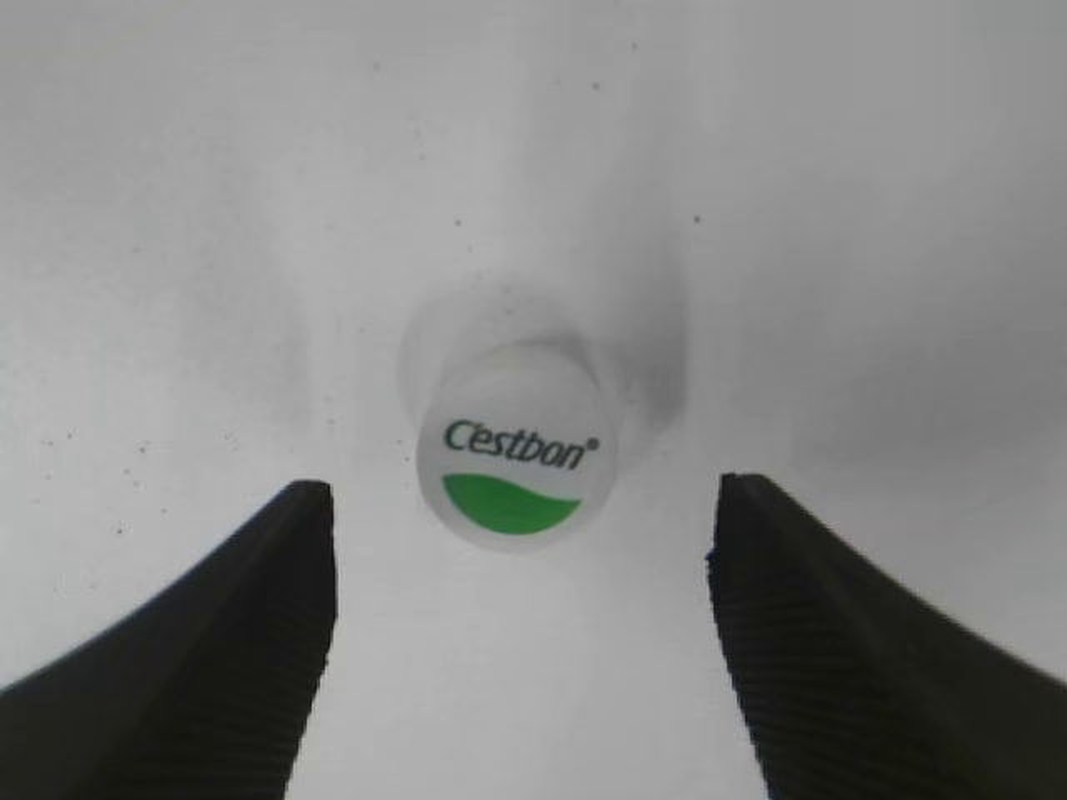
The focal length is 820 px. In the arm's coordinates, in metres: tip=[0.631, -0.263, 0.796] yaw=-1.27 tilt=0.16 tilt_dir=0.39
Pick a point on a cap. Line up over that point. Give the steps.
Cap: pixel (512, 449)
Where the gripper would land: (530, 540)
Error right in the picture ≈ -0.003 m
Error up in the picture ≈ 0.015 m
Picture right, in the arm's axes = (cos(yaw), sin(yaw)) = (cos(-1.27), sin(-1.27)) = (0.296, -0.955)
Picture up, in the arm's axes = (-sin(yaw), cos(yaw)) = (0.955, 0.296)
Move = error right × picture right + error up × picture up = -0.003 × (0.296, -0.955) + 0.015 × (0.955, 0.296) = (0.013, 0.007) m
Target = tip + move = (0.631, -0.263) + (0.013, 0.007) = (0.644, -0.256) m
Length of the move = √(0.013² + 0.007²) = 0.015 m
Lined up already (within 0.02 m)? 0.015 < 0.02, so yes
